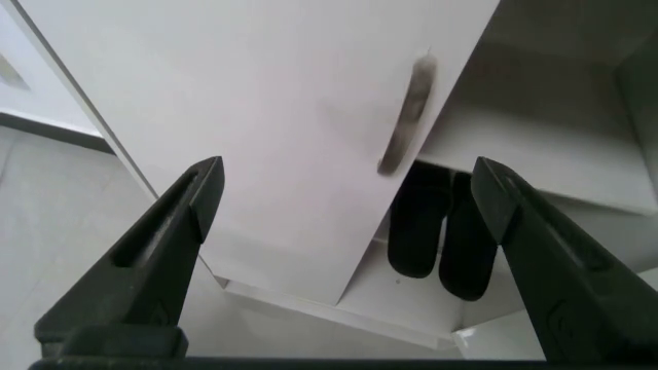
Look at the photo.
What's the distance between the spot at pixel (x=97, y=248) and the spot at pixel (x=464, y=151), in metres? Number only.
0.836
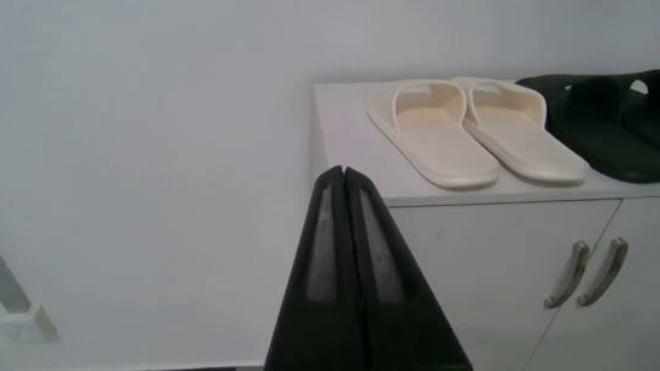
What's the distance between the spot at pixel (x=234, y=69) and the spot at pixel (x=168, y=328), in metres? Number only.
0.538
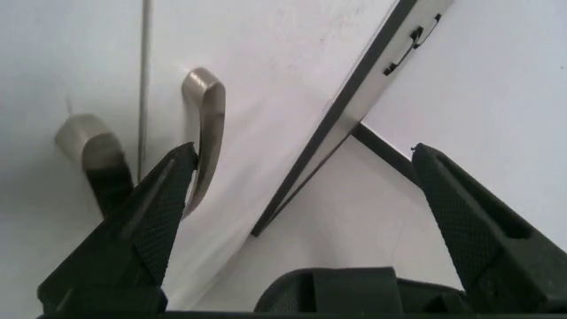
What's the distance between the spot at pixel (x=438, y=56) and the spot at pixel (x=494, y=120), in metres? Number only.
0.311
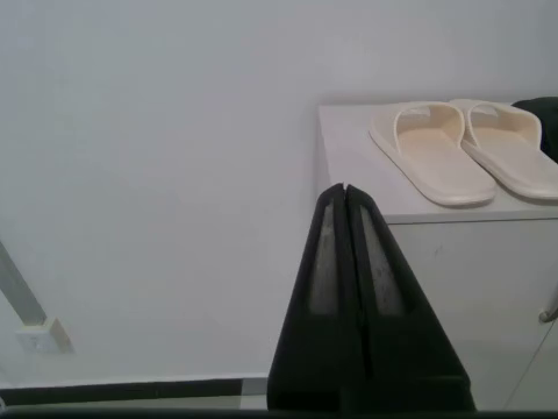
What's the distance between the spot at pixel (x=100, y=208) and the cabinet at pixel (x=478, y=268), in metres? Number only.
0.552
